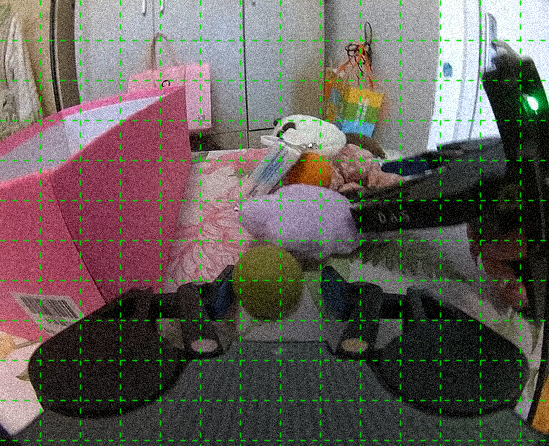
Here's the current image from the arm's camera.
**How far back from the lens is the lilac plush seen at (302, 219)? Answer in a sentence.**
Its depth is about 15.1 centimetres.

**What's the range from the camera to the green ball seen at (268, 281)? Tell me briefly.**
About 11.6 centimetres.

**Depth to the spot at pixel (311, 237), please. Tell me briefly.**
14.9 centimetres or so.

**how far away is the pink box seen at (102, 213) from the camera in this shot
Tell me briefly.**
Looks like 8.4 centimetres.

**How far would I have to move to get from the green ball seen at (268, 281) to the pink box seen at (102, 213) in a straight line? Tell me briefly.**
7.9 centimetres

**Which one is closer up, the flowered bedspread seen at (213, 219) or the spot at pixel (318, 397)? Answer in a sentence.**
The spot at pixel (318, 397) is closest.

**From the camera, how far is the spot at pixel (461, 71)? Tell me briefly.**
41.9 centimetres, roughly.

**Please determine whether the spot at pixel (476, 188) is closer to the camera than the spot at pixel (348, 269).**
yes

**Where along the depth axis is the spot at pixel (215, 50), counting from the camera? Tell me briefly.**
Close to 81.8 centimetres.

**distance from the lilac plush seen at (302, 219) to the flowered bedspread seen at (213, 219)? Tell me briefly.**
approx 10.4 centimetres

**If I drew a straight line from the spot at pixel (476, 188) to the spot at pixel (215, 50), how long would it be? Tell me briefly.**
~99.9 centimetres

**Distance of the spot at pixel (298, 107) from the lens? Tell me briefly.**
Looks like 104.8 centimetres.

